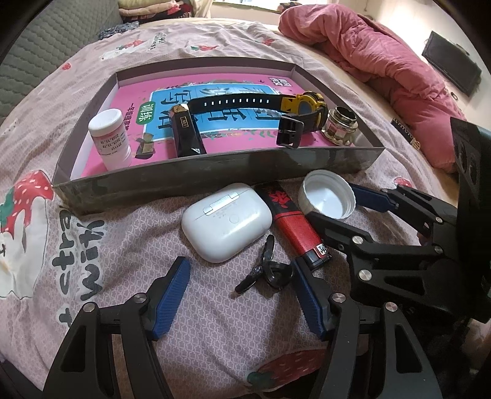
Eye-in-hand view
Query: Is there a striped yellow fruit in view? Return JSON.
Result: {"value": false}
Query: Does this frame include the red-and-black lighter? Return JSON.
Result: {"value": true}
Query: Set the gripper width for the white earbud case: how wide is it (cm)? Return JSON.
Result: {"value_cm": 5.7}
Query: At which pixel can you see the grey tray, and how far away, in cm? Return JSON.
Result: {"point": [214, 180], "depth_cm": 13.0}
